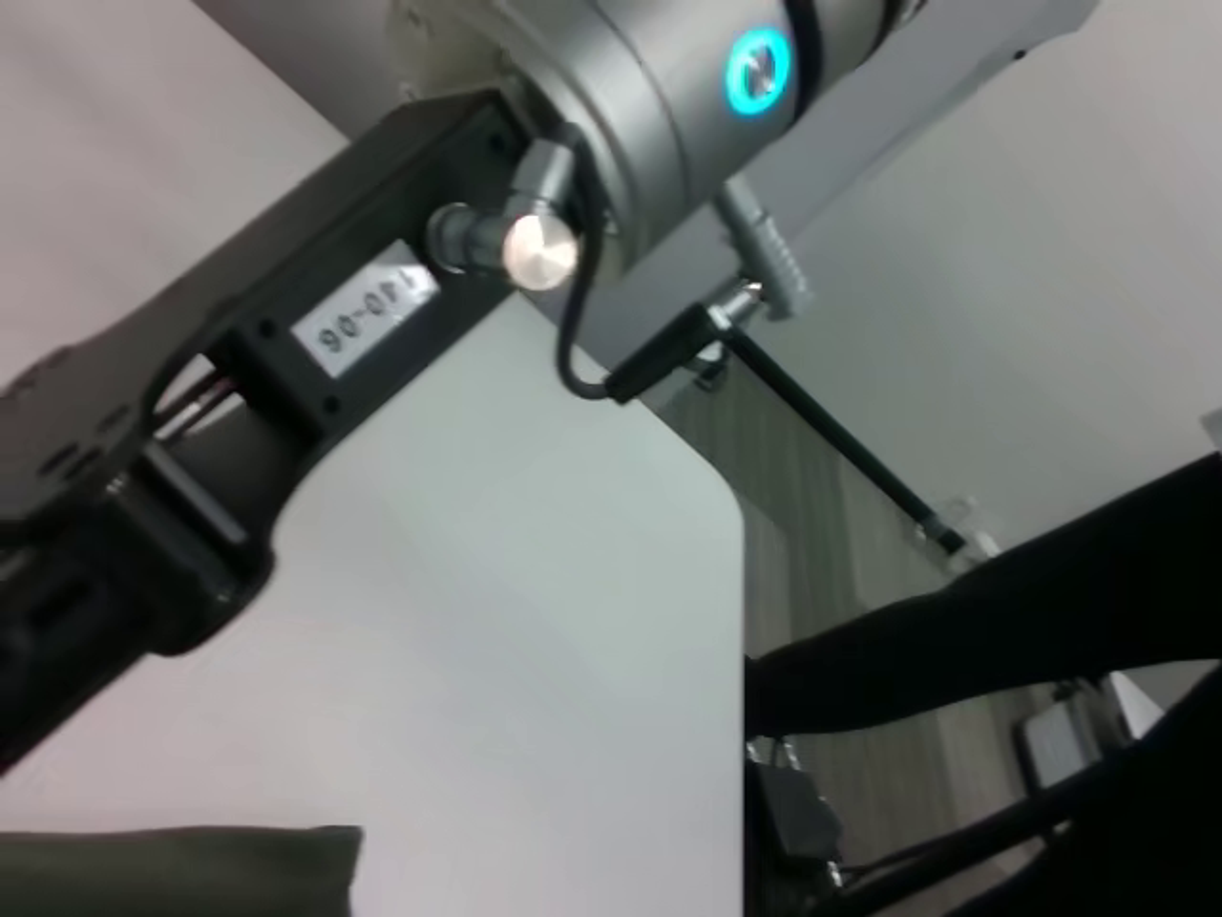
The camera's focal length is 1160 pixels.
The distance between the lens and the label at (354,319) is 16 cm.
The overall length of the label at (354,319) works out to 2 cm.
